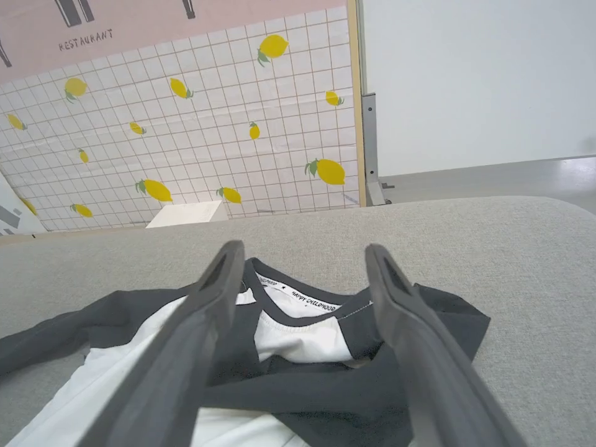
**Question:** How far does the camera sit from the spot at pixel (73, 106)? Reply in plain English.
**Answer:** Looks like 88.0 centimeters.

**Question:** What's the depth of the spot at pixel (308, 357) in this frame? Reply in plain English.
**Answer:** Somewhere near 23.6 centimeters.

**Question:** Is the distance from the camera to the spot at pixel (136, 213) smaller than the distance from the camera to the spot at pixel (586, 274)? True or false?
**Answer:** false

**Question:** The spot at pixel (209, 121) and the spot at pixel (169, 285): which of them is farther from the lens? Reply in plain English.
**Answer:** The spot at pixel (209, 121) is further.

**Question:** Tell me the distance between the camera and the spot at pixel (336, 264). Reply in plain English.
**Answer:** Depth: 34.5 centimeters.

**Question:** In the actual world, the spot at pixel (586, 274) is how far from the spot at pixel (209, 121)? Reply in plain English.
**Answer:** Approximately 85.8 centimeters.

